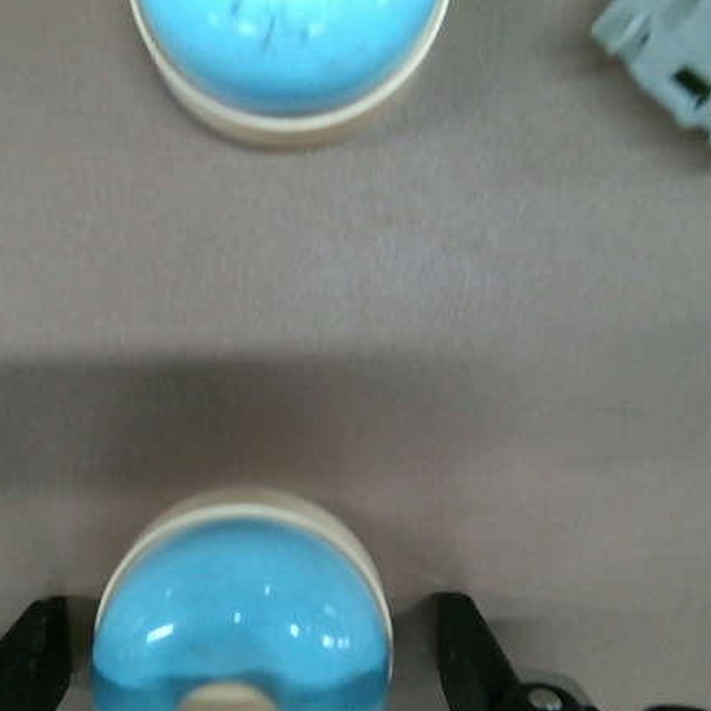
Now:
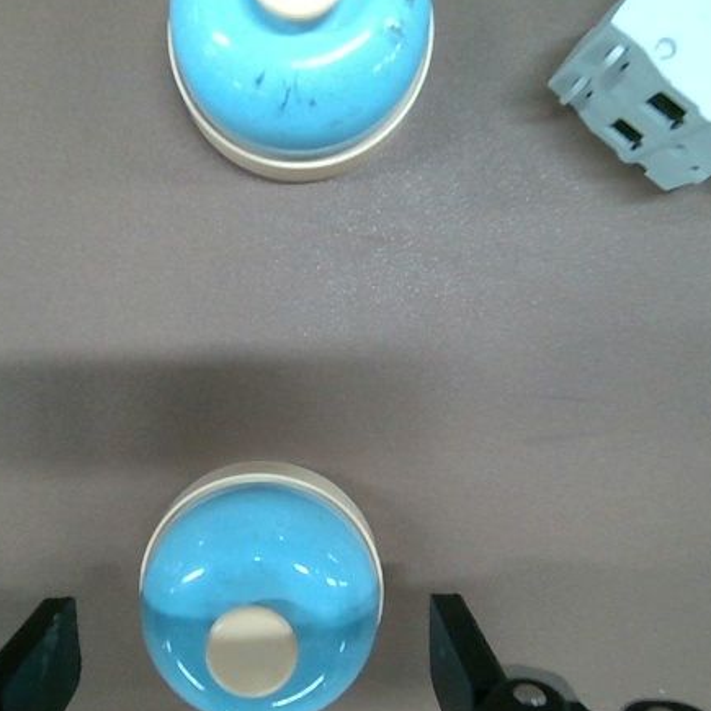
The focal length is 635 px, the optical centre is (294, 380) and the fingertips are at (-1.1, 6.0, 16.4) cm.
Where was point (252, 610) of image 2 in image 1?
[228, 686]
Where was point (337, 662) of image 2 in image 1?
out of view
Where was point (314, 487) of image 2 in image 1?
[308, 521]
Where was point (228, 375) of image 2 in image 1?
[203, 383]
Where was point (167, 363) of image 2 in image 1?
[129, 369]
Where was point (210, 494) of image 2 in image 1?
[180, 531]
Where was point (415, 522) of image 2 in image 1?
[431, 559]
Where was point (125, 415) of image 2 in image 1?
[78, 432]
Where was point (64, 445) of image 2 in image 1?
[5, 468]
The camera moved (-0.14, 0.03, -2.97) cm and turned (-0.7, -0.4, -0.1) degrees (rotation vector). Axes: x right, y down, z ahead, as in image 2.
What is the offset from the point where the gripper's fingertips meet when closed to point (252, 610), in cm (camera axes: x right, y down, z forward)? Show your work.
Same point in image 1: (228, 686)
Lens distortion: small
Without the rotation = (228, 686) rotated by (0.7, 0.4, 0.1) degrees = (232, 676)
Parallax in y = 676 - 610 = 66 px
Pixels from centre = 676 - 380 = 296 px
Depth = (focal length × move down - pixels from centre × move ahead) / parallax = (635 × 0.03 - 296 × (-2.97)) / 66 = (19.05 - (-879.12)) / 66 = 898.17 / 66 = 13.6 cm
Right of the camera = (x - centre x) × depth / focal length = (252 - 294) × 13.6 / 635 = -0.9 cm
Down from the camera = (y - centre y) × depth / focal length = (610 - 380) × 13.6 / 635 = 4.9 cm
From the fingertips = (right, down, depth) - fingertips = (-0.9, 4.9, 13.6) - (-1.1, 6.0, 16.4) = (0.2, -1.1, -2.8) cm
Would the fingertips close on that exact spot? maybe
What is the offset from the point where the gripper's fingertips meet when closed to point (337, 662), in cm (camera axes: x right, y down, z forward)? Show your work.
Same point in image 1: out of view, so can't triangulate
Depth by eye ≈ 14.4 cm
Right of the camera = (x - centre x) × depth / focal length = (337 - 294) × 14.4 / 635 = 1.0 cm
Down from the camera = (y - centre y) × depth / focal length = (662 - 380) × 14.4 / 635 = 6.4 cm
From the fingertips = (right, down, depth) - fingertips = (1.0, 6.4, 14.4) - (-1.1, 6.0, 16.4) = (2.1, 0.4, -2.0) cm
Would the fingertips close on that exact spot? maybe
